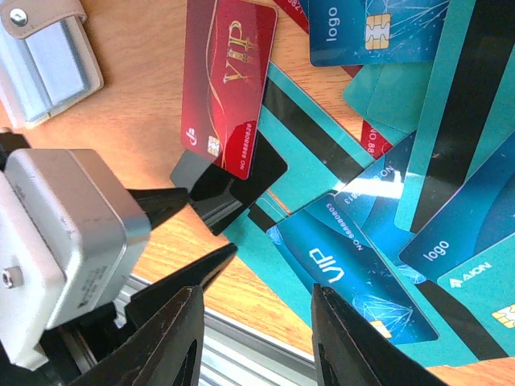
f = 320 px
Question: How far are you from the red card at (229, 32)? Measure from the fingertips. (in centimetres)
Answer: 12.3

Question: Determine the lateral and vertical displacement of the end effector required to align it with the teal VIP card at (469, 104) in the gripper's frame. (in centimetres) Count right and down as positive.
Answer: [+6.9, -5.3]

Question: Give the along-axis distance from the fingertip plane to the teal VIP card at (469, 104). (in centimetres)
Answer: 3.3

